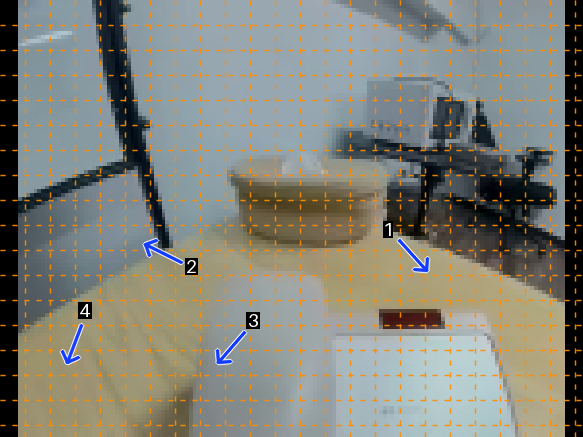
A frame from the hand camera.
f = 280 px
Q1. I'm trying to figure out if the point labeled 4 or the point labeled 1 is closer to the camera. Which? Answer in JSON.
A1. {"value": "point labeled 4"}

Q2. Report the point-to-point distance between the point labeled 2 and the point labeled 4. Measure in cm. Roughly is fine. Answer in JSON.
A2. {"value_cm": 64}

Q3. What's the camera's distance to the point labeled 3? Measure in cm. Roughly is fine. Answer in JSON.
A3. {"value_cm": 8}

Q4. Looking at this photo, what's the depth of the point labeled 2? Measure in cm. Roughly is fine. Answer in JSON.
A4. {"value_cm": 79}

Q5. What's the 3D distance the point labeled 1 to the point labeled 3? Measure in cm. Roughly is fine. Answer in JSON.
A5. {"value_cm": 29}

